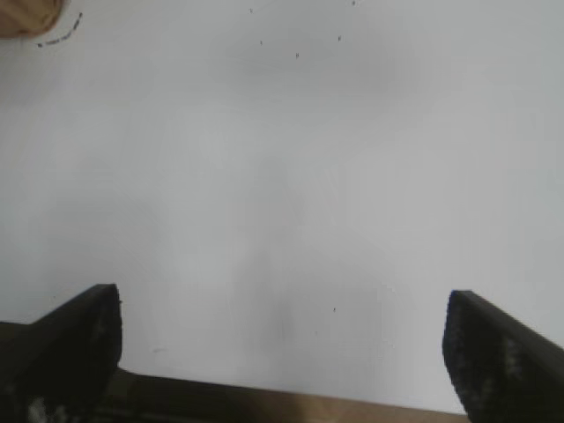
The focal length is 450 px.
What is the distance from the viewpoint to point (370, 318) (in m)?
0.337

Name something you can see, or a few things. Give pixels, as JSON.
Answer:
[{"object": "basket", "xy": [27, 14]}]

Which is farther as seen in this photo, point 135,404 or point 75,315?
point 135,404

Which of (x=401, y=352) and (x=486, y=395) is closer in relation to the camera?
(x=486, y=395)

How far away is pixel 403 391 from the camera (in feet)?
1.012

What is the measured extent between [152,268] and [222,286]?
0.060 meters

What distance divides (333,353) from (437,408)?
75 mm

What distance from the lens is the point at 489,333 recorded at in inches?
3.94

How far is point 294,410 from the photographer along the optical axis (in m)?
0.301

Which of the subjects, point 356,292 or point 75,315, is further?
point 356,292

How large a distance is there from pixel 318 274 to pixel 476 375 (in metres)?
0.251

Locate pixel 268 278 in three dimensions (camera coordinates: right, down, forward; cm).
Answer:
(-1.3, 6.1, 35.5)

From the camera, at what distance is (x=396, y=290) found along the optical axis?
348 mm

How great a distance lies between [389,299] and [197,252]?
155 mm

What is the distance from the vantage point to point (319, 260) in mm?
363

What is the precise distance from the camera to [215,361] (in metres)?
0.321

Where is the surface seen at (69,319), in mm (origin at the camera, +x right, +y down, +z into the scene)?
(-45, 25, 96)

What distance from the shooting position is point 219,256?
0.366m
